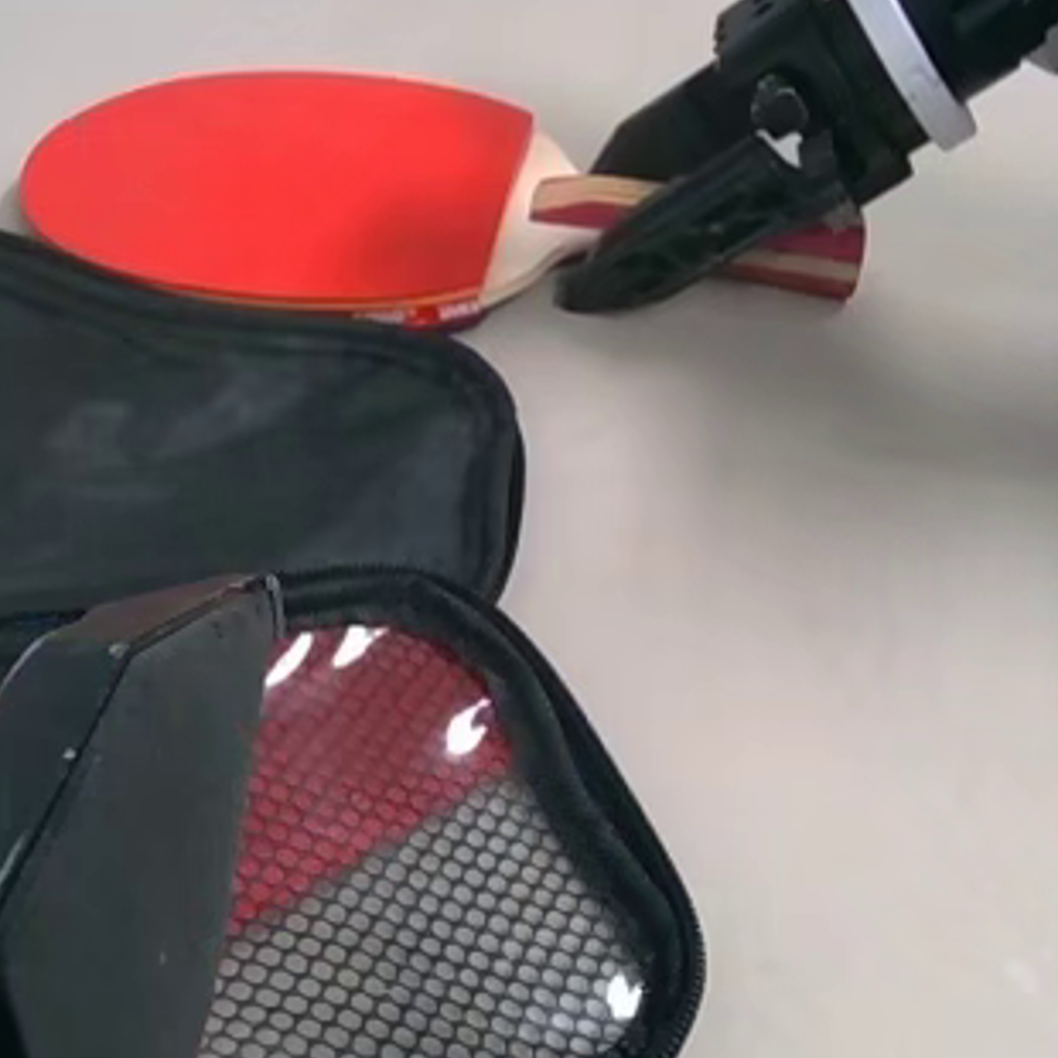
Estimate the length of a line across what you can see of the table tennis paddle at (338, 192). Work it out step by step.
Physical size ≈ 18.4 cm
Endpoints: (31, 156), (607, 225)
Size in pixels = √((607 − 31)² + (225 − 156)²) = 580 px
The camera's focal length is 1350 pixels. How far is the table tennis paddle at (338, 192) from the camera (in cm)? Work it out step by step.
Distance = focal length × physical size / size in pixels = 1350 × 18.4 / 580 = 42.8 cm
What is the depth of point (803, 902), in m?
0.244
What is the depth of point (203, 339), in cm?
34.8
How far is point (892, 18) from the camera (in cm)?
32.6
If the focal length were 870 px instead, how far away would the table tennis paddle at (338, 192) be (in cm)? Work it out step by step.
Distance = focal length × physical size / size in pixels = 870 × 18.4 / 580 = 27.6 cm
